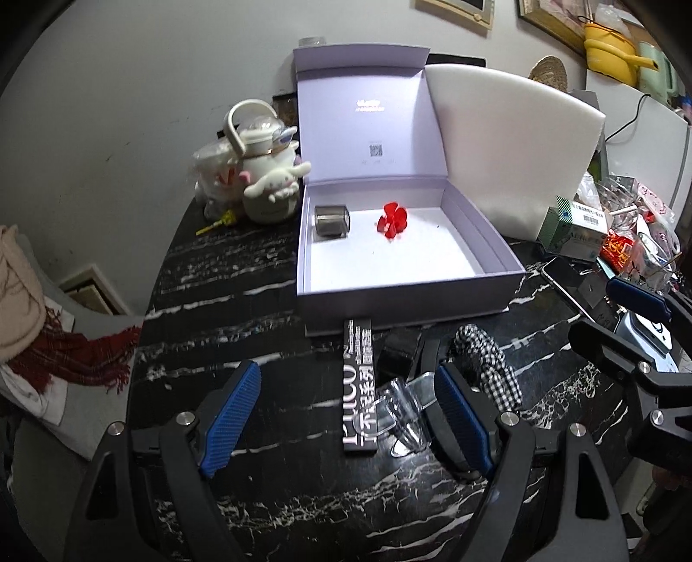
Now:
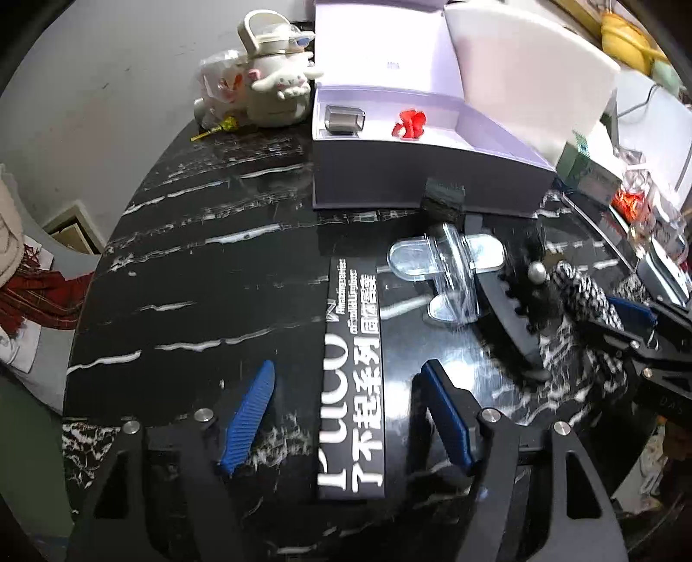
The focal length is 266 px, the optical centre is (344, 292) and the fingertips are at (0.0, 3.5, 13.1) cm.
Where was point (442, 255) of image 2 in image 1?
[396, 406]
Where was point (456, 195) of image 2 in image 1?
[412, 345]
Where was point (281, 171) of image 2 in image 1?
[278, 288]
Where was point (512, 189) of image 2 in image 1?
[480, 298]
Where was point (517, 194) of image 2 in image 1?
[487, 299]
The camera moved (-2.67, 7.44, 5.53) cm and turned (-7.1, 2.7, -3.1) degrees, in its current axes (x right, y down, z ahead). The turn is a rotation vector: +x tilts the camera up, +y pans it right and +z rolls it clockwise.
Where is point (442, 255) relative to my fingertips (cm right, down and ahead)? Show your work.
In image 1: (396, 406)
Lens distortion: too large to triangulate
Depth by eye ≈ 14.6 cm
Right of the camera ≈ 5.7 cm
Down from the camera ≈ -2.2 cm
Offset = (right, down, depth) - fingertips = (5.7, -2.2, 14.6) - (0.0, 3.5, 13.1) = (5.7, -5.7, 1.5) cm
Between the fingers? no
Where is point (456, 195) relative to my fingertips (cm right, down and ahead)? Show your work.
In image 1: (412, 345)
Lens distortion: too large to triangulate
Depth by eye ≈ 15.0 cm
Right of the camera ≈ 7.1 cm
Down from the camera ≈ -6.2 cm
Offset = (right, down, depth) - fingertips = (7.1, -6.2, 15.0) - (0.0, 3.5, 13.1) = (7.1, -9.7, 1.9) cm
Between the fingers? no
